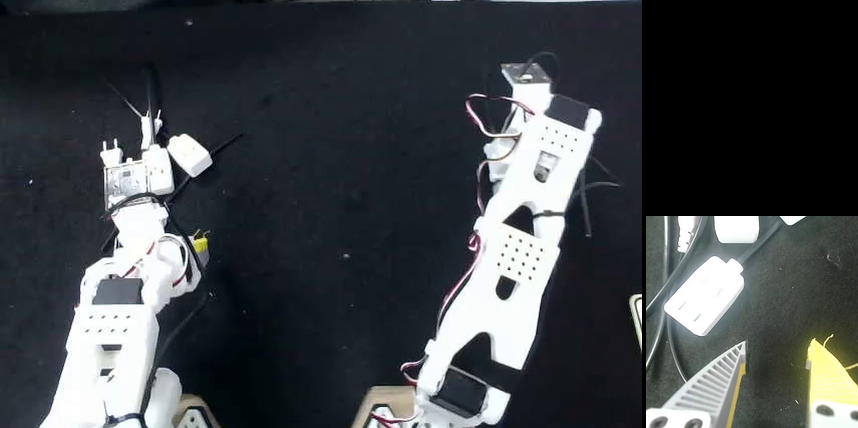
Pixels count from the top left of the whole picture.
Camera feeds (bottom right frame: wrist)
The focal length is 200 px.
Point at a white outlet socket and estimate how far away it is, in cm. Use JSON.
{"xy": [705, 300], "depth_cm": 13.2}
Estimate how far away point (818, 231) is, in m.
0.170
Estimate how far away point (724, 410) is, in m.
0.081
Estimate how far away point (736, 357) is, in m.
0.111
